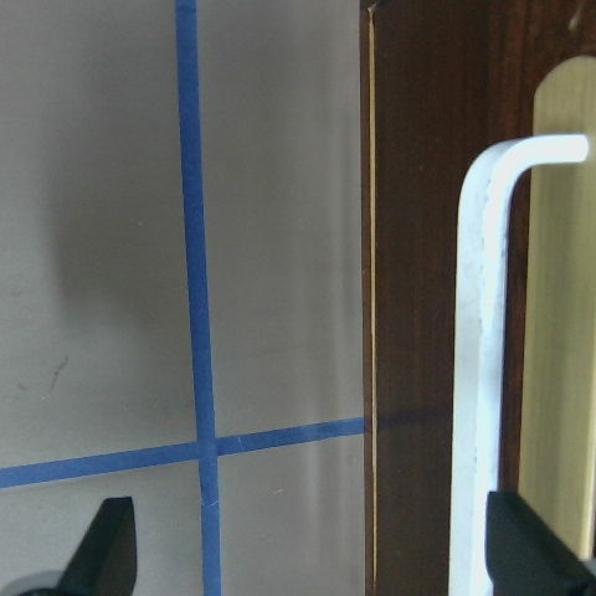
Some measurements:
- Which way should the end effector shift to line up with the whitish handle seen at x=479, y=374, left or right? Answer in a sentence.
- For the whitish handle seen at x=479, y=374, it's right.
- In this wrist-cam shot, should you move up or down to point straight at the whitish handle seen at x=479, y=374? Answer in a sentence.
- The gripper should go up.
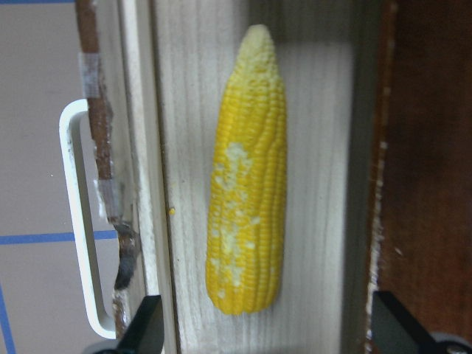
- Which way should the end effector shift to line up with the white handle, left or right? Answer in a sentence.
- For the white handle, it's left.
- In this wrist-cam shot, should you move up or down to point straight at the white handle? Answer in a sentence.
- The gripper should go up.
